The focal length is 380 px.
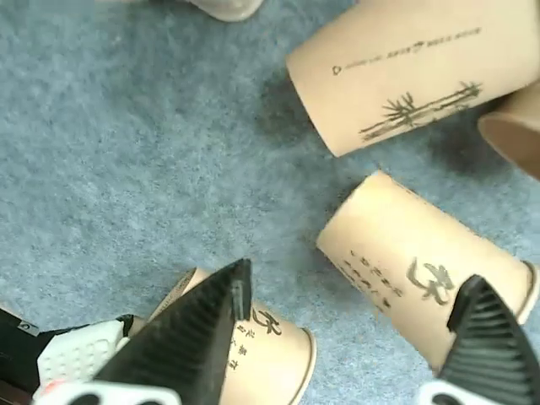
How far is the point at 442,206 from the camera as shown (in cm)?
25.3

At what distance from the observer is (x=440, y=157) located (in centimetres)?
24.1

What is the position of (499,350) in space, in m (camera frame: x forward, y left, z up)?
(0.085, -0.051, -0.034)

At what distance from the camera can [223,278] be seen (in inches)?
4.63

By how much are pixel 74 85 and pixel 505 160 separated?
26.4 cm

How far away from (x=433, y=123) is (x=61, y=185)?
0.229 metres

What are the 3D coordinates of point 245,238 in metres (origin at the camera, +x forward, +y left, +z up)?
(0.252, 0.015, -0.026)

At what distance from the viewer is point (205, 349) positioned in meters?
0.090

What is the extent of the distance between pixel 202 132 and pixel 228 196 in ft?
0.140

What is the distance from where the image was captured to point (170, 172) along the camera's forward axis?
0.234m

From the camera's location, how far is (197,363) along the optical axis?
0.282 feet

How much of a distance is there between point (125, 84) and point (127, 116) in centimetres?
1.8

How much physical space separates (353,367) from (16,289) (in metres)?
0.247

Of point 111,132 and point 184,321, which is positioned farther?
point 111,132

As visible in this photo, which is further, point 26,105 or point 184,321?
point 26,105

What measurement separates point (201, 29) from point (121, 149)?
0.083m

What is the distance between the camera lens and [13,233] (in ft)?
0.809

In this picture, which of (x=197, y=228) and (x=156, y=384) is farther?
(x=197, y=228)

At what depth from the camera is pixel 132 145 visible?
0.744ft

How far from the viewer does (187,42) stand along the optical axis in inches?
8.25

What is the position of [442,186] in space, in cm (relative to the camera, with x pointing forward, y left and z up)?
(24.7, -11.3, 0.8)
